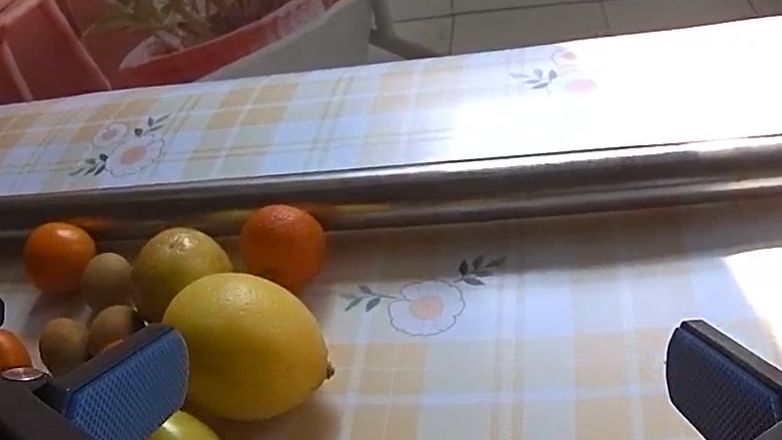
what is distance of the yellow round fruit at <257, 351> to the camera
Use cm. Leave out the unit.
24.6

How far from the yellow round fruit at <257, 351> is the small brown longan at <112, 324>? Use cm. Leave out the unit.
8.8

